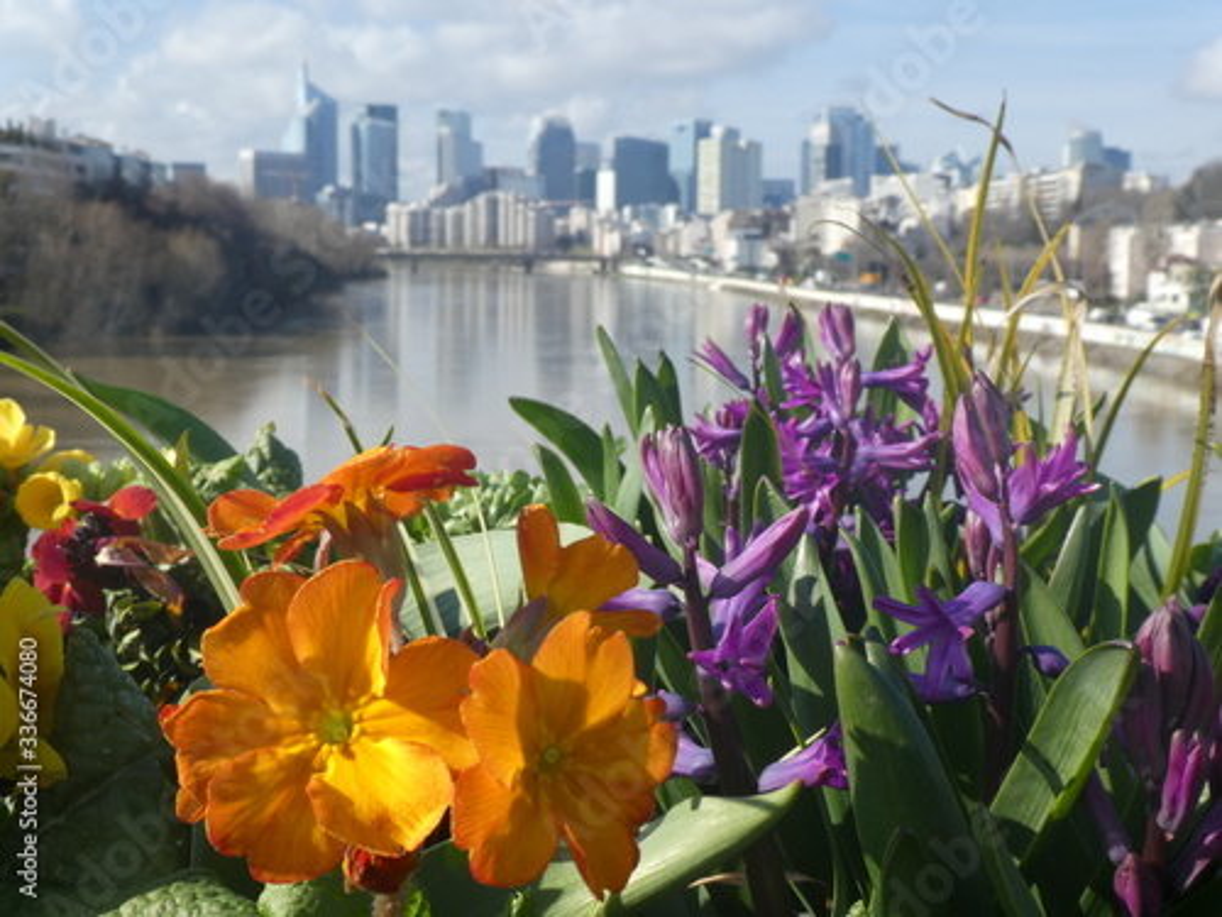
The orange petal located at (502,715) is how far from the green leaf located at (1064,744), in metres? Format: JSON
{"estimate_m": 0.090}
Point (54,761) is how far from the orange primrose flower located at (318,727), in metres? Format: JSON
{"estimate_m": 0.045}
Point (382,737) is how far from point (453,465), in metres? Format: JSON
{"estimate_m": 0.044}
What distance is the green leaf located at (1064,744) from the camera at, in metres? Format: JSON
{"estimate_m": 0.356}
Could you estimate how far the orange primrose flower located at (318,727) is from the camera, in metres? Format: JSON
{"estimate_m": 0.350}
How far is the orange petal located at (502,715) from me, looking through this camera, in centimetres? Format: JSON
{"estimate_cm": 34.8}
